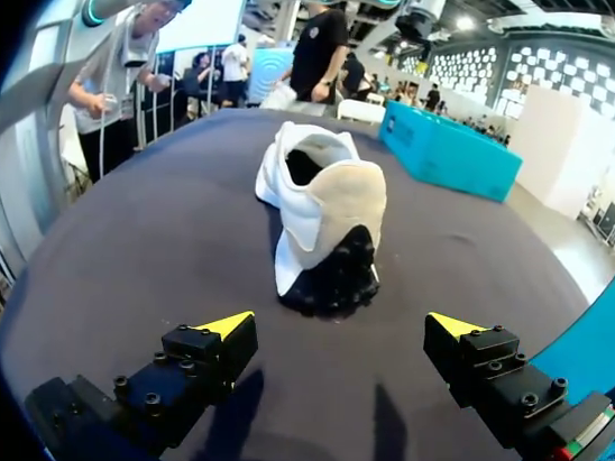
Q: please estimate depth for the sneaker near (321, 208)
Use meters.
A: About 0.150 meters.
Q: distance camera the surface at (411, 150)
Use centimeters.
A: Close to 48.4 centimeters.
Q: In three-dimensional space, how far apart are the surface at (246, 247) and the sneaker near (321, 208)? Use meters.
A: Roughly 0.123 meters in a straight line.
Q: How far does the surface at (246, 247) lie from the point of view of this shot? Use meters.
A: The camera is 0.244 meters from the surface at (246, 247).
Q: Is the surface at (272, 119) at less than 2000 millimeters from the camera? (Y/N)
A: Y
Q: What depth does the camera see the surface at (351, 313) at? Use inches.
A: The camera is 7.5 inches from the surface at (351, 313).
